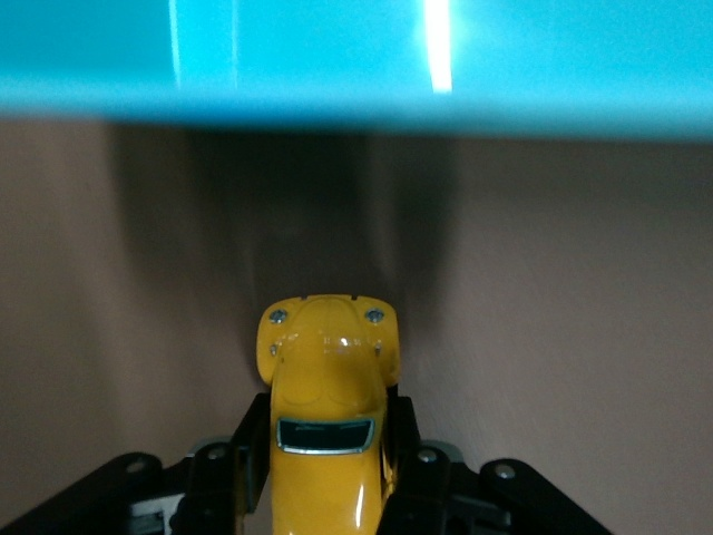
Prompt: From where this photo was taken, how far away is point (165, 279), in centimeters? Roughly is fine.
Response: About 17 cm

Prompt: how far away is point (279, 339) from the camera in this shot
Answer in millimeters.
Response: About 139 mm

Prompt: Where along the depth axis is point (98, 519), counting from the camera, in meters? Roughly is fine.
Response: About 0.09 m

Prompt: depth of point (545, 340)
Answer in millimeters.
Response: About 167 mm

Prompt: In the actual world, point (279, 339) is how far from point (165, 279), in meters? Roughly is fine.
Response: About 0.06 m

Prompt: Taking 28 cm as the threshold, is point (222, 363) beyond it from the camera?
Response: No

